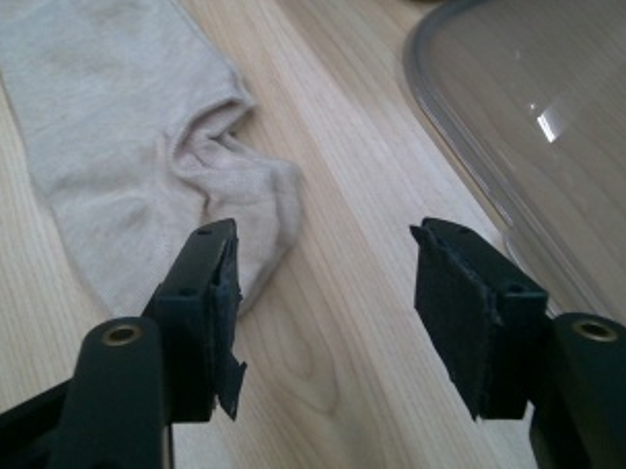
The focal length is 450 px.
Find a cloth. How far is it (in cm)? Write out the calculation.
Location: (130, 99)
Opposite edges: (35, 187), (242, 84)
Size in the image = √((242 - 35)² + (187 - 84)²) = 231 px
Actual size ≈ 9.2 cm
Depth = focal length × actual size / size in the image = 450 × 9.2 / 231 = 17.9 cm
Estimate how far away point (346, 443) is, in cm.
14.3
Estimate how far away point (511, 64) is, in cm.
18.9
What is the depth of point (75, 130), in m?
0.183
